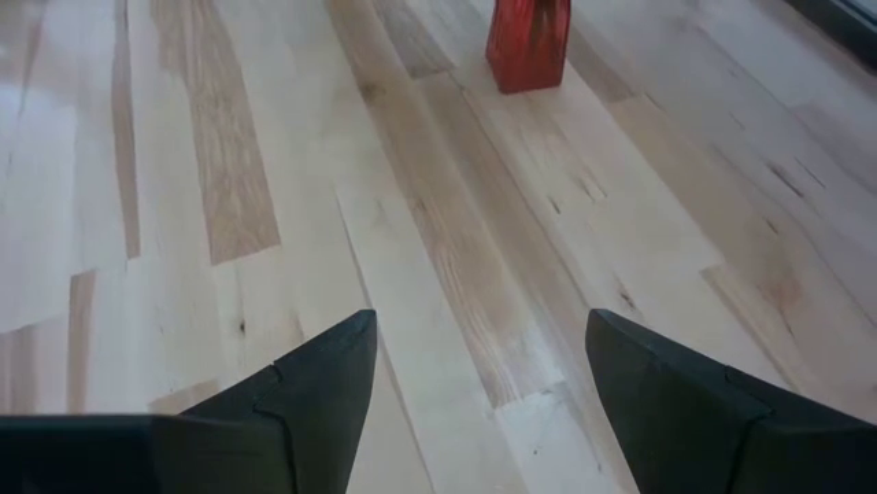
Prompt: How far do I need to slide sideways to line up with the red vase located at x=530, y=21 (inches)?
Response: 2.2 in to the right

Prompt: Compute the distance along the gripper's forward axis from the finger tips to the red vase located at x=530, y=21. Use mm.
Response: approx. 265 mm

